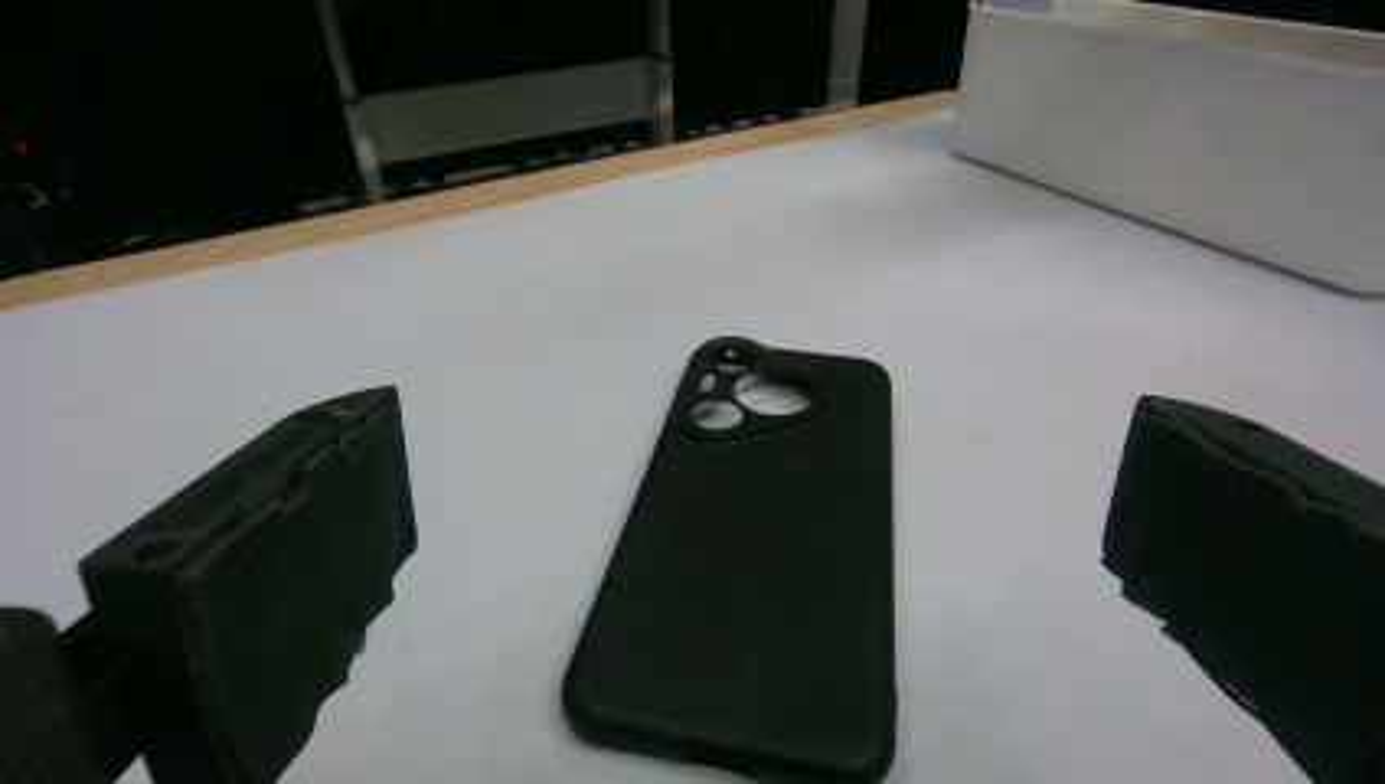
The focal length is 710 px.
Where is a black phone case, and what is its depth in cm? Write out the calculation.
Position in the image: (743, 553)
Edge pixels: (623, 535), (893, 585)
Size in the image = sqrt((893 - 623)^2 + (585 - 535)^2) = 275 px
Physical size ≈ 7.5 cm
Depth = focal length * physical size / size in the image = 710 * 7.5 / 275 = 19.4 cm
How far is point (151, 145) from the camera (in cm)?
150.3
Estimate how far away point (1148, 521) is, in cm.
8.4
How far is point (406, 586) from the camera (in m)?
0.202
